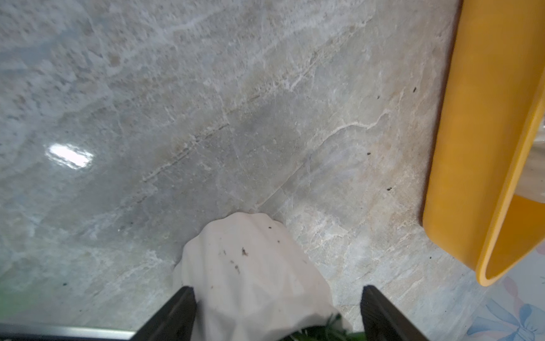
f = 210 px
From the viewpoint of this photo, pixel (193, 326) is 9.6 cm away.
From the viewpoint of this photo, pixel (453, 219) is 20.0 cm away.
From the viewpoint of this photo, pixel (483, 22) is 15.3 cm away.
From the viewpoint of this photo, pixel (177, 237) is 13.4 cm away.
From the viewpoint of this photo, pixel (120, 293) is 13.1 cm away.
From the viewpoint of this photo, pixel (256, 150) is 13.8 cm away.
